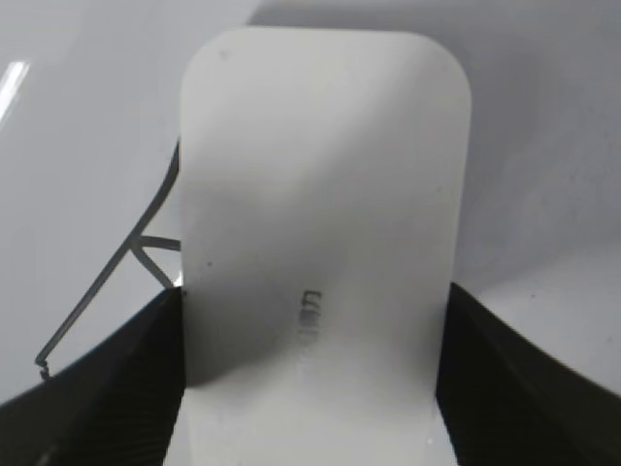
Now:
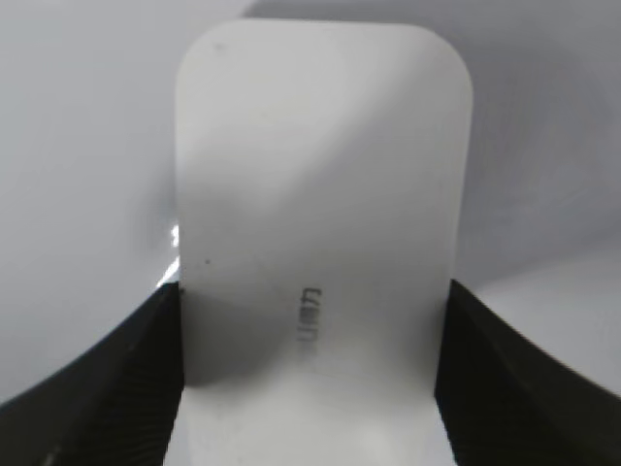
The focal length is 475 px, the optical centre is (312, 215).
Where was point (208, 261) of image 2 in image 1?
moved
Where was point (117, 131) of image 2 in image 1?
out of view
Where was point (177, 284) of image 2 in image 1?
on the gripper
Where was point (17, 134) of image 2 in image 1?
out of view
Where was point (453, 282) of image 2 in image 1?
on the gripper
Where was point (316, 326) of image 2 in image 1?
moved
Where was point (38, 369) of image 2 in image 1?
out of view
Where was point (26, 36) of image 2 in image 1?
out of view
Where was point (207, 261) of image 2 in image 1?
moved
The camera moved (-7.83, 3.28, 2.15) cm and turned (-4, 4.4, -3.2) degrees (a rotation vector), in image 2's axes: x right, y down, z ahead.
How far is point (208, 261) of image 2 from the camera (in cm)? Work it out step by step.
In image 1: it moved, so can't triangulate
Depth by eye ≈ 10.9 cm
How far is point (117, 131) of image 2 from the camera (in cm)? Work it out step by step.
In image 1: out of view, so can't triangulate
Depth by eye ≈ 13.9 cm
